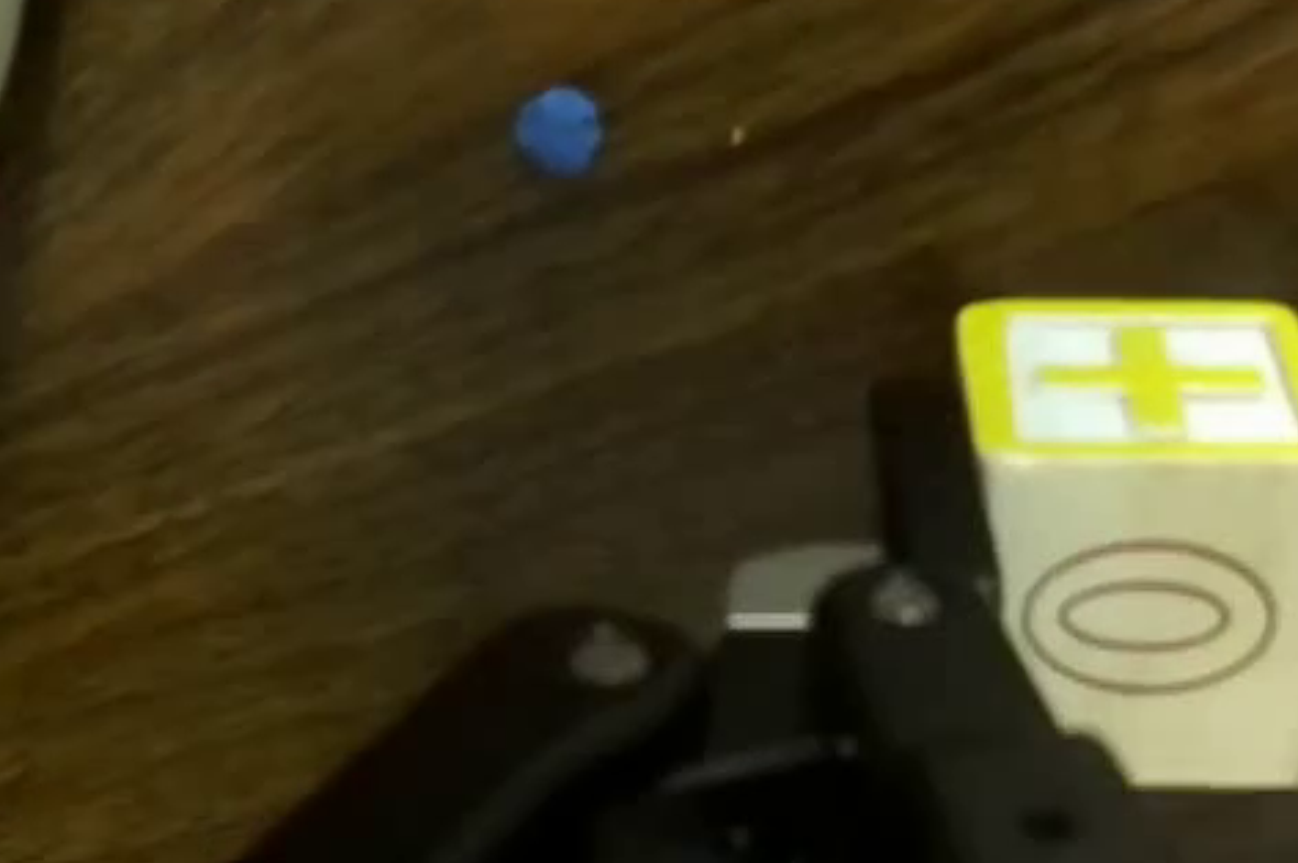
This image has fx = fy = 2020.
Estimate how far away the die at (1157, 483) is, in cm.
16.4
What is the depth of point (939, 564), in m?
0.13
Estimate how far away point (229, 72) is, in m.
0.18
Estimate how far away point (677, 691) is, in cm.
11.7
